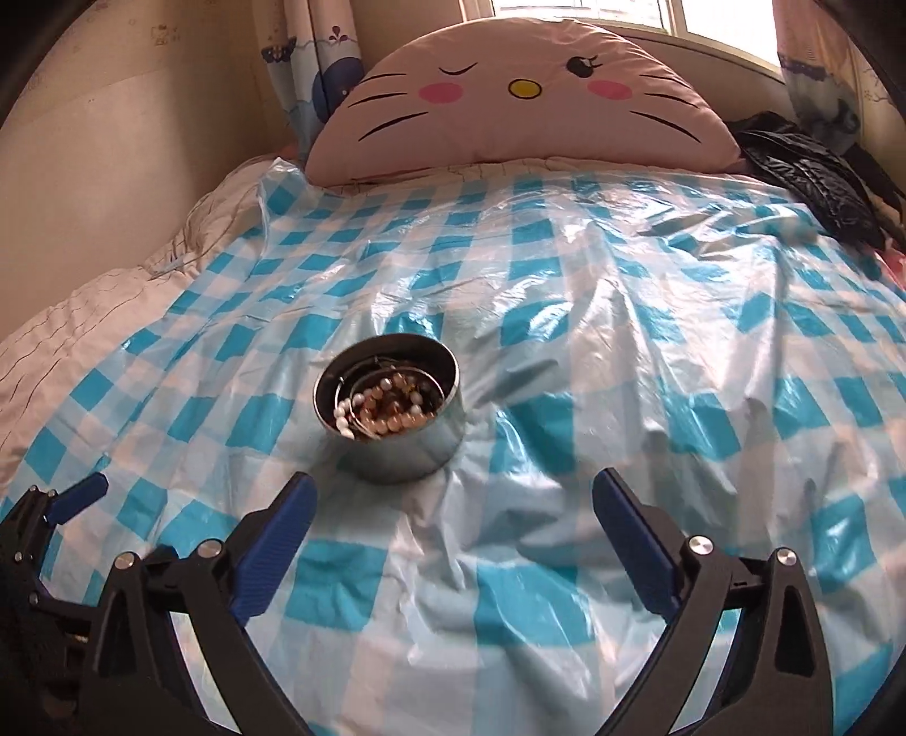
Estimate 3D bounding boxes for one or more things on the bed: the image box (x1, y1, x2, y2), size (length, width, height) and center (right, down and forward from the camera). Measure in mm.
round metal bowl: [313, 333, 465, 484], [101, 98, 30], [-43, 23, 232] mm

